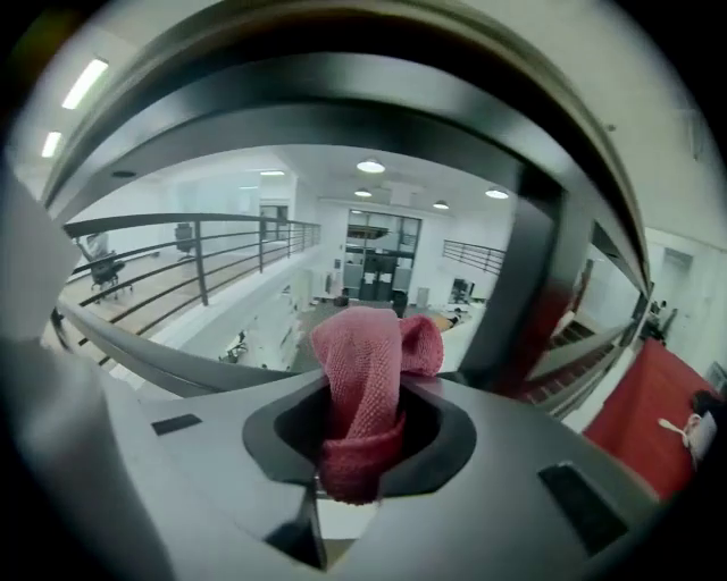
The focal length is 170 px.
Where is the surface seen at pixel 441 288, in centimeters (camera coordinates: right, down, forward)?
(430.1, 7.9, 899.6)

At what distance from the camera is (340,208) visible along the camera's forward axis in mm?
7402

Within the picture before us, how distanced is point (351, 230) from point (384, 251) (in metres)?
1.931

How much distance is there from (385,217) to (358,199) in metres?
1.669

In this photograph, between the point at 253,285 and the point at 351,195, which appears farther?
the point at 351,195

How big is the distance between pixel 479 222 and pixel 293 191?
656.8 cm

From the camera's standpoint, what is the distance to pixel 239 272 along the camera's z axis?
2.126 metres

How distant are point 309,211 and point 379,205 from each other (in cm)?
310.0

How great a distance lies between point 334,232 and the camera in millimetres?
7739

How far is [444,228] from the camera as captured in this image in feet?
26.034

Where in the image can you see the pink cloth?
(361,373)

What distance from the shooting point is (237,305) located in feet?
5.453

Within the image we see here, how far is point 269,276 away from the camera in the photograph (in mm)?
2583

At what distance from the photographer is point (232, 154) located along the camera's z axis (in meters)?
3.651

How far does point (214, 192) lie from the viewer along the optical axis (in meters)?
3.869

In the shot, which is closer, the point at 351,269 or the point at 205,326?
the point at 205,326

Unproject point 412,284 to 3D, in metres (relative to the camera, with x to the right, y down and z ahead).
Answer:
(2.630, -0.166, 8.909)

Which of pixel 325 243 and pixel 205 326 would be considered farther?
pixel 325 243
